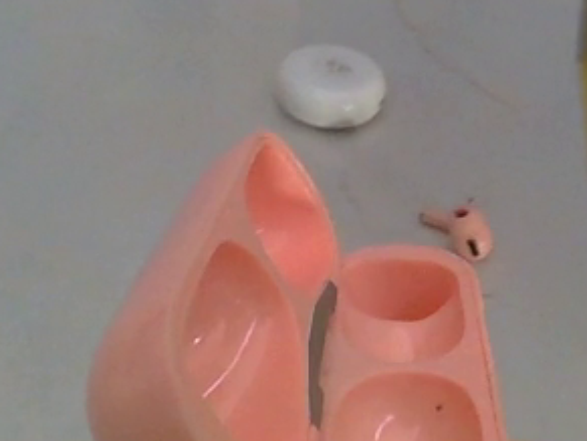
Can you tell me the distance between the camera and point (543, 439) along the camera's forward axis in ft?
0.799

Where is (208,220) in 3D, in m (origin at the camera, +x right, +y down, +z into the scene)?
(-0.008, 0.000, 0.080)

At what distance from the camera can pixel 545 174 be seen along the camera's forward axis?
33.9cm

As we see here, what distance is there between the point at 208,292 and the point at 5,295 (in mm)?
222

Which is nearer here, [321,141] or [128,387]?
[128,387]

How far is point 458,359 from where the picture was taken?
85 millimetres

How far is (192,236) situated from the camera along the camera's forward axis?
77 millimetres

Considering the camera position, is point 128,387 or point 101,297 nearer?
point 128,387

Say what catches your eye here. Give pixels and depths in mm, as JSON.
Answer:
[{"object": "white puck", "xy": [329, 85], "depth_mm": 348}]

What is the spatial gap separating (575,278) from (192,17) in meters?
0.239

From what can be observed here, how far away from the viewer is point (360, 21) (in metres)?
0.426

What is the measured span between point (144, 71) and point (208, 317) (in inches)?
12.58

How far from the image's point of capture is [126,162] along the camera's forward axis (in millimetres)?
332

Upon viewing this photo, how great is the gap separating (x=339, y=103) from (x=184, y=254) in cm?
27.9

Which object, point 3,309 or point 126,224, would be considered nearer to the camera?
point 3,309

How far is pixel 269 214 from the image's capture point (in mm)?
103

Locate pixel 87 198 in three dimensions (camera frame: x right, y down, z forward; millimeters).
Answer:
(-78, -9, 316)

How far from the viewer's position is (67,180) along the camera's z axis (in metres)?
0.323
